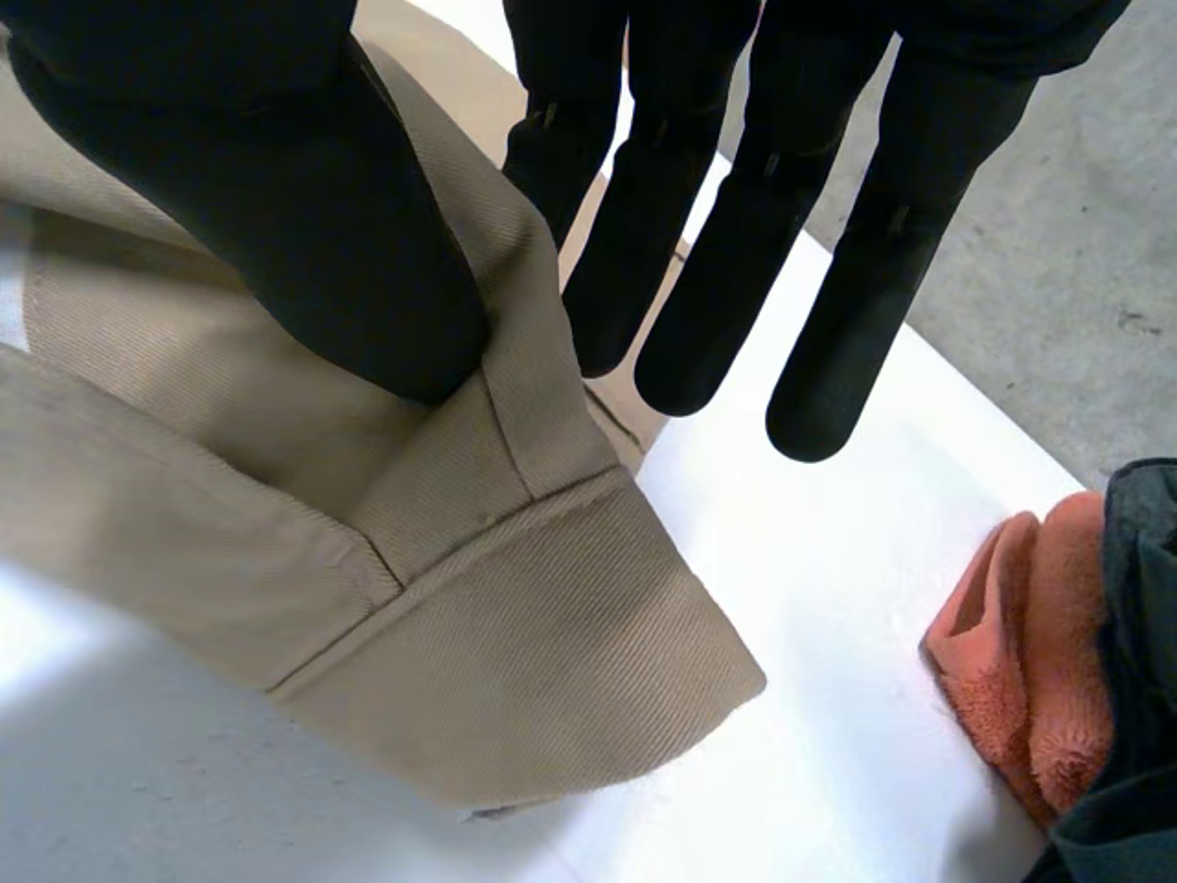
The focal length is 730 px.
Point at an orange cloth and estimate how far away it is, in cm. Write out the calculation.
Location: (1012, 652)
Edge pixels: (935, 666), (1099, 658)
Size in the image = √((1099 - 935)² + (666 - 658)²) = 164 px
True size ≈ 5.7 cm
Distance = focal length · true size / size in the image = 730 · 5.7 / 164 = 25.4 cm
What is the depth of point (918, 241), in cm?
11.6
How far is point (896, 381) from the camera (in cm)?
45.3
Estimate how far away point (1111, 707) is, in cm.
24.5
